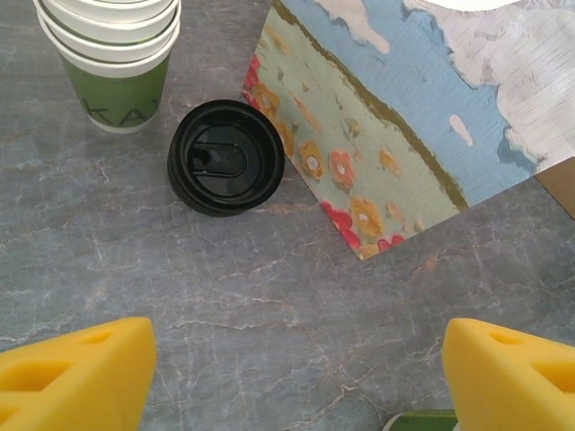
### is it lined up with the lid located at column 225, row 155 within 3 centimetres or not
no

### Based on this wrist cam shot, is the white handle located at column 453, row 3 left of where the TCP is now?
no

### What's the range from the camera to the lid located at column 225, row 155? Use centimeters.
The distance from the camera to the lid located at column 225, row 155 is 32.4 centimetres.

### Would the hand remain short of the white handle located at column 453, row 3 following a 9.1 centimetres forward move along its axis?
yes

### vertical distance from gripper axis to the white handle located at column 453, row 3 (gripper frame)? Use centimeters.
According to the wrist camera, the white handle located at column 453, row 3 sits relative to the claw's center line at 7.0 centimetres up.

